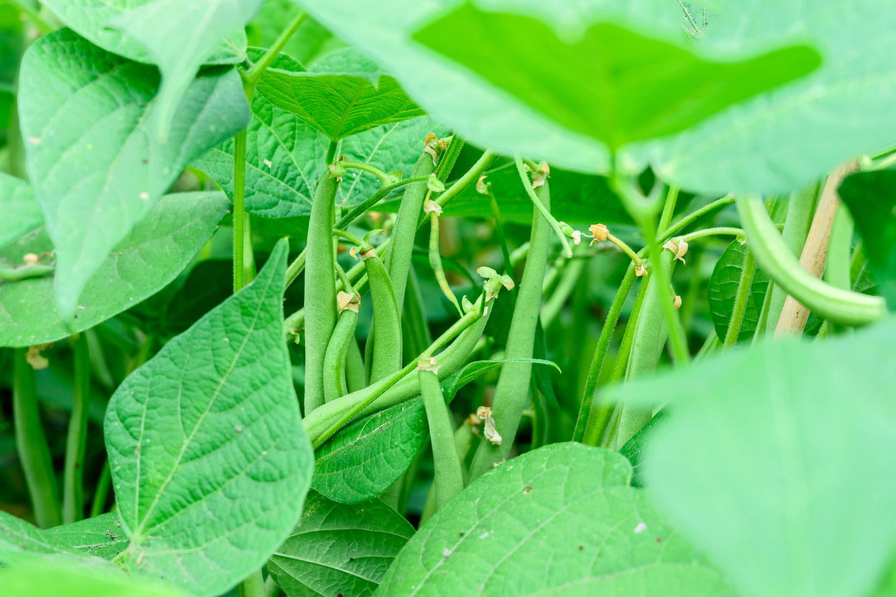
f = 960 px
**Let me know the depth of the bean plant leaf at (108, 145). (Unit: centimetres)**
28.2 cm

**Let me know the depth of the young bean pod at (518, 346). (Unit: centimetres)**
36.5 cm

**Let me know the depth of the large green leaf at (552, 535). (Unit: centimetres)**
29.0 cm

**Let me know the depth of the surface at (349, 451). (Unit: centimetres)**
33.7 cm

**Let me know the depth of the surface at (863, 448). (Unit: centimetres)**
20.2 cm

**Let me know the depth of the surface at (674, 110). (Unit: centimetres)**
21.3 cm

